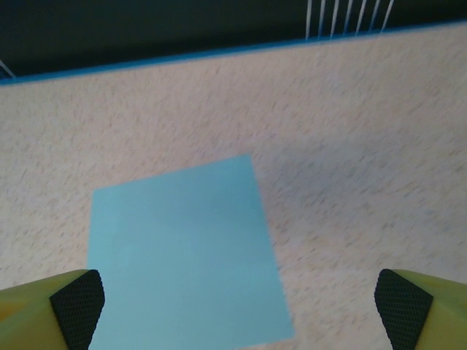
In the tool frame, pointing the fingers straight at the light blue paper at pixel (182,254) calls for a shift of 0.053 metres left and 0.121 metres down.
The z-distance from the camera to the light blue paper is 0.283 metres.
